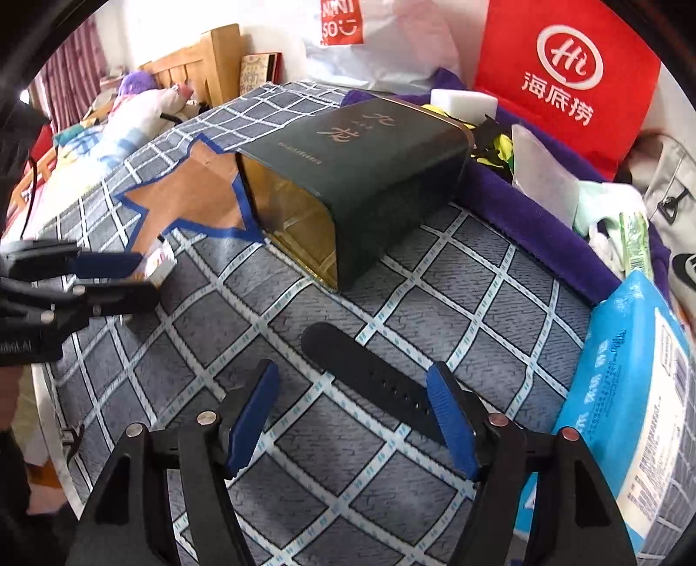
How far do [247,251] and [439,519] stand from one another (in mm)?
179

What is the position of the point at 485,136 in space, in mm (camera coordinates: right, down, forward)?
(123, -149, 196)

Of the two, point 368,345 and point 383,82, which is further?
point 383,82

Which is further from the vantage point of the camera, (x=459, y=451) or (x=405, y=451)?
(x=405, y=451)

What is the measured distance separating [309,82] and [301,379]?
42.3 cm

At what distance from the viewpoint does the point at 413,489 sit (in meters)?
0.09

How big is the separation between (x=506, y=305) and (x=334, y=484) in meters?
0.13

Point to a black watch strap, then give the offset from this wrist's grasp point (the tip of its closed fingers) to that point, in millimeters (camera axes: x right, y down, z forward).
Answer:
(370, 374), offset (7, 0, -8)

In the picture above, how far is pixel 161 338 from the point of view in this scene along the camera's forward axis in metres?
0.12

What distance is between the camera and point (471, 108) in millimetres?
206

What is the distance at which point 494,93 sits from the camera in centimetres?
24.4

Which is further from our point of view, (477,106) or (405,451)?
(477,106)

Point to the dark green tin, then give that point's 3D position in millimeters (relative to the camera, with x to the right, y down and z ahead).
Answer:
(370, 173), at (7, -49, 100)

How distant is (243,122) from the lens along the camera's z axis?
253 mm

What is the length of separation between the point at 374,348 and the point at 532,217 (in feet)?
0.44

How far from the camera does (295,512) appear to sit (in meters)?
0.09

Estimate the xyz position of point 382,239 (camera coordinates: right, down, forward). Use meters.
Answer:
(0.015, -0.029, 0.135)

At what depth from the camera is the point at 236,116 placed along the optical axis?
262mm

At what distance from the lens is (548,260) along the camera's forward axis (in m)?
0.15
